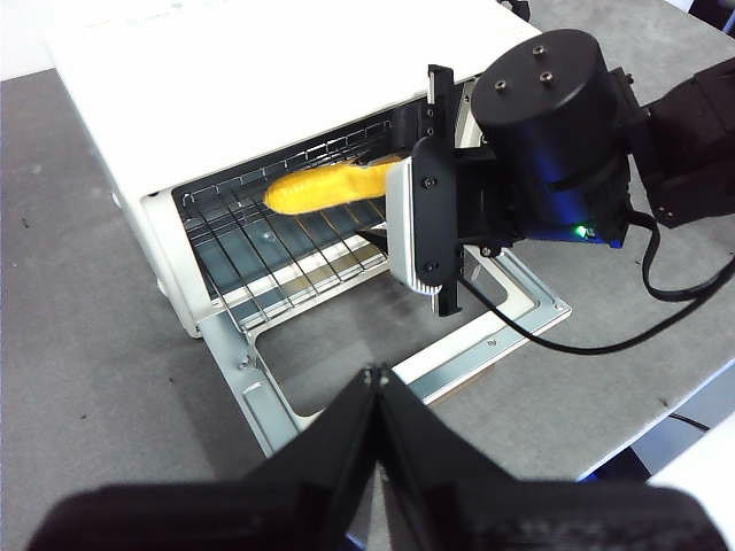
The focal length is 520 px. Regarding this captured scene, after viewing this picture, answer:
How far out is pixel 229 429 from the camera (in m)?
0.428

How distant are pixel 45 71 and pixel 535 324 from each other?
0.697 metres

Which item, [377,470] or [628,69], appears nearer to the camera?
[377,470]

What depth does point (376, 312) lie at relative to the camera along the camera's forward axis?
1.646 ft

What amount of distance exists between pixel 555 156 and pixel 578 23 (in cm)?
72.0

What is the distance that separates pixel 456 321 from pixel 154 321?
28.1 cm

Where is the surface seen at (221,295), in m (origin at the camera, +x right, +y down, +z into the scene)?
(-0.128, 0.016, 0.432)

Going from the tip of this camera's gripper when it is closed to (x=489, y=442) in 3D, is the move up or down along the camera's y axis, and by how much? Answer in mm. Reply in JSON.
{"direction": "down", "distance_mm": 108}

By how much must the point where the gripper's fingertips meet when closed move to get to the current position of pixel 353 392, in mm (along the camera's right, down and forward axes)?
(-6, -5, -12)

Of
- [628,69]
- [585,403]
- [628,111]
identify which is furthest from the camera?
[628,69]

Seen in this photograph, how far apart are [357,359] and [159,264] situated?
0.189m

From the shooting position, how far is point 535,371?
47.3 centimetres

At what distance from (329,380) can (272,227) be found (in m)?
0.160

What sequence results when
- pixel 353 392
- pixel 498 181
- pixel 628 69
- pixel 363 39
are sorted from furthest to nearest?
1. pixel 628 69
2. pixel 363 39
3. pixel 498 181
4. pixel 353 392

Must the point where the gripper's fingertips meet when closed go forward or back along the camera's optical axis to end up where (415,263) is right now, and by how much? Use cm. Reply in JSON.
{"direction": "forward", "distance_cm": 14.3}

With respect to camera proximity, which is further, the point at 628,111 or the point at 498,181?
the point at 498,181

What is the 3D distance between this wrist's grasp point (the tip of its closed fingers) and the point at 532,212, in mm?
175

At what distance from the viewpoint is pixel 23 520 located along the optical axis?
37.9 cm

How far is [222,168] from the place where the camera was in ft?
1.067

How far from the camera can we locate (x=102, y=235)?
53.5 cm

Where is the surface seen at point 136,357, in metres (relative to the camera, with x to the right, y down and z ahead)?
(-0.211, 0.072, 0.460)

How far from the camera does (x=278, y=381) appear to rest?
455 mm

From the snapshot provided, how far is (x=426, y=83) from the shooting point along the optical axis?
0.378m

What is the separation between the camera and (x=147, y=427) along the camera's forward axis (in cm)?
42.5

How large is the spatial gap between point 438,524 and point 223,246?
459mm

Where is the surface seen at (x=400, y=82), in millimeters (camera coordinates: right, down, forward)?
(17, -140, 377)

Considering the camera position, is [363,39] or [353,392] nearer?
[353,392]
